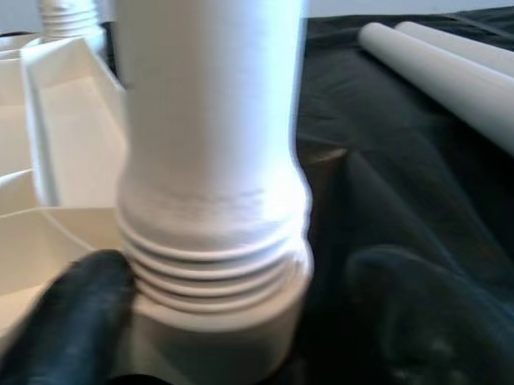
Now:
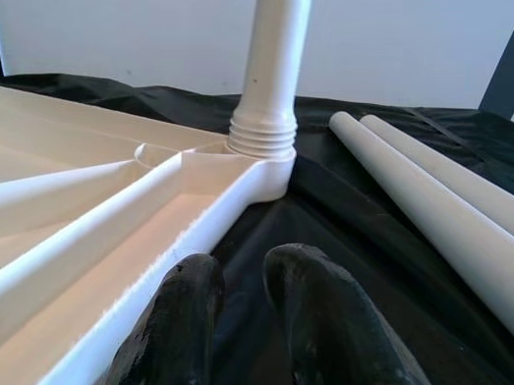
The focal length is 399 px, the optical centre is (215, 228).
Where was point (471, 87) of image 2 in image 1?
out of view
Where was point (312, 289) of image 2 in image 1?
on the gripper
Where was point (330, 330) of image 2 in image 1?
on the gripper
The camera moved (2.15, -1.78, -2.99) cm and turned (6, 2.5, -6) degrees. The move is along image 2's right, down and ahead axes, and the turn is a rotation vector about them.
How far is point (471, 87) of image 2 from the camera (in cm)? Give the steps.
Same point in image 1: out of view, so can't triangulate
Estimated depth ≈ 63.9 cm
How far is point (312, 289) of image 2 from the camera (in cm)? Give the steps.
Same point in image 1: it moves with the camera, so can't triangulate
Estimated depth ≈ 7.5 cm
